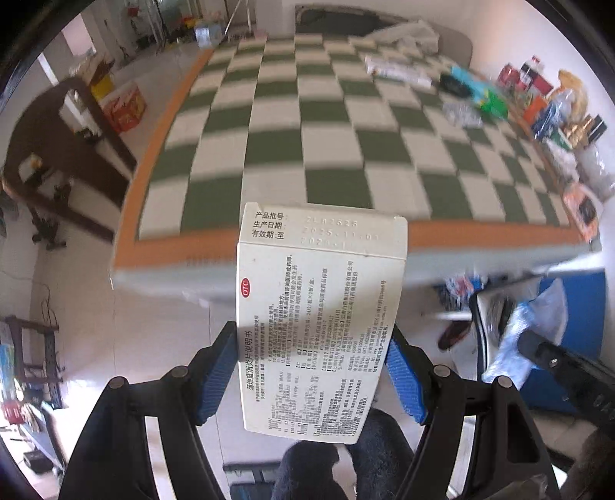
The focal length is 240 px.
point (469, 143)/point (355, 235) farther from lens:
point (469, 143)
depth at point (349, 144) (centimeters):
25.0
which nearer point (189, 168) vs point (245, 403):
point (245, 403)
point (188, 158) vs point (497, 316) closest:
point (188, 158)
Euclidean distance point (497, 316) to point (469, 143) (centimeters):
51.1
